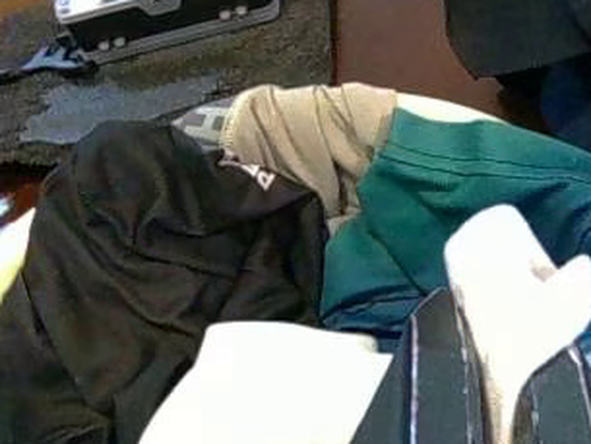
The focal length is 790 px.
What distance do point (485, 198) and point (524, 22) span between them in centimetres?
11.4

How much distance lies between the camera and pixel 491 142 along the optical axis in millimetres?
311

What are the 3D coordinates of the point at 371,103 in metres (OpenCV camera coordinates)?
(0.035, -0.054, 0.354)

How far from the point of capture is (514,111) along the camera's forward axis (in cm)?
45.5

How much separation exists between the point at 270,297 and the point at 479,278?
27.7 cm

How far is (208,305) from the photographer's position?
373 mm

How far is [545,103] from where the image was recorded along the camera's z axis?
422 millimetres

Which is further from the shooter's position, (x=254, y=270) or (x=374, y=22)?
(x=374, y=22)

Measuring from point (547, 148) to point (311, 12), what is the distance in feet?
1.05

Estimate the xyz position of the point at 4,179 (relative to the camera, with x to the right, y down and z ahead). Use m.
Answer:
(-0.191, -0.029, 0.564)

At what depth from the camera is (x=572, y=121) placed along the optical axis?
0.40 m

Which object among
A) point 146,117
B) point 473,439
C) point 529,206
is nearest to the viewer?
point 473,439

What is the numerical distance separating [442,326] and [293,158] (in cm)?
29.0

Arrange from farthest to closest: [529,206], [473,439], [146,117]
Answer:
[146,117] > [529,206] > [473,439]

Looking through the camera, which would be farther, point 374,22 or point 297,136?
point 374,22

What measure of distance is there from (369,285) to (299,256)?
1.49 inches

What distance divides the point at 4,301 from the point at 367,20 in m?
0.32

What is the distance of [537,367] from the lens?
0.08 meters

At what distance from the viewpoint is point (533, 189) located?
0.968 feet

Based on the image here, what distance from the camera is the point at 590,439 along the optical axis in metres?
0.07

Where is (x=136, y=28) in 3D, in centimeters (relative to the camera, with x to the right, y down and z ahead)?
(-10.9, -13.7, 57.6)

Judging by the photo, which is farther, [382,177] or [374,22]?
[374,22]

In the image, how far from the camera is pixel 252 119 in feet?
1.23
